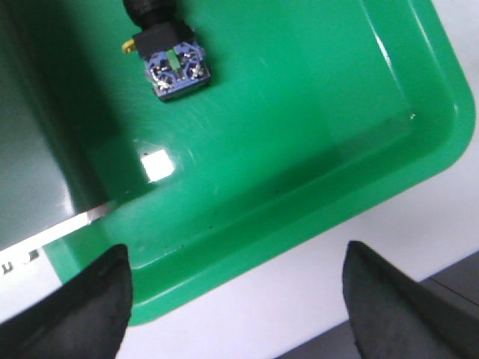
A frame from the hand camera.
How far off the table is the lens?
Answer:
The camera is at 24.5 cm.
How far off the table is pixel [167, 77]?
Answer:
It's 2.4 cm up.
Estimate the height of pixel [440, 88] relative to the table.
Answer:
Its height is 2.4 cm.
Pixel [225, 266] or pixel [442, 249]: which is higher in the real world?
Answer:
It's pixel [225, 266].
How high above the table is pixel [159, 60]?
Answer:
It's 2.4 cm up.
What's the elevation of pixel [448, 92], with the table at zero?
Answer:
It's 2.7 cm up.
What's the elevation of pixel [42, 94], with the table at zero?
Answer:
Its height is 6.0 cm.
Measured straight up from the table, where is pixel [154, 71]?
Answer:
It's 2.4 cm up.
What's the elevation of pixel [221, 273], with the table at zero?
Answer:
It's 3.3 cm up.
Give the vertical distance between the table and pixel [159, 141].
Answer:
Its height is 0.0 cm.
